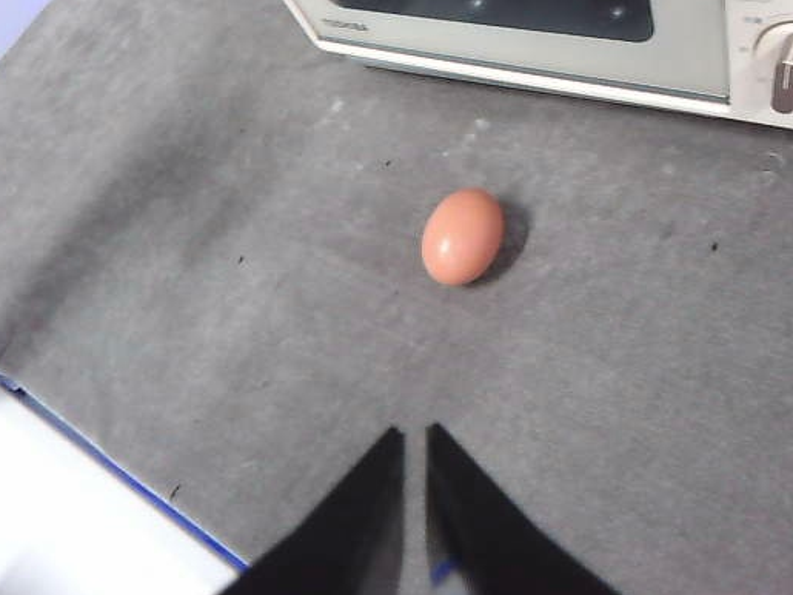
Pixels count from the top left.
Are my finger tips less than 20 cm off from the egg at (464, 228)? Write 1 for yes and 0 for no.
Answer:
0
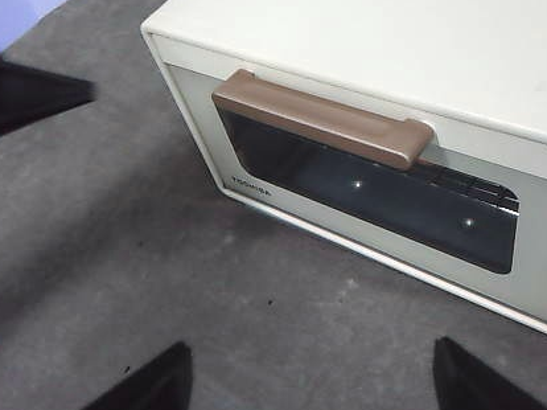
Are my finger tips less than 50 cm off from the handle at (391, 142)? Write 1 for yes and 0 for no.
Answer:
1
